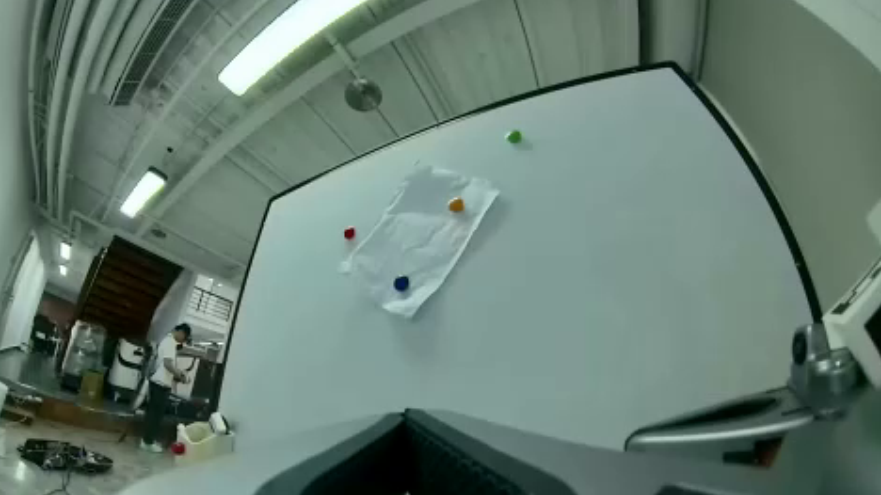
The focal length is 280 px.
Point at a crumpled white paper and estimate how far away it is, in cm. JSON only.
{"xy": [422, 236], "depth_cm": 53.0}
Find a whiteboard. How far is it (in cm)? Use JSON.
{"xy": [610, 296], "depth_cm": 33.2}
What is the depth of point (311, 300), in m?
0.619
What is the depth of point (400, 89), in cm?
159.5
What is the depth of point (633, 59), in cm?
113.6
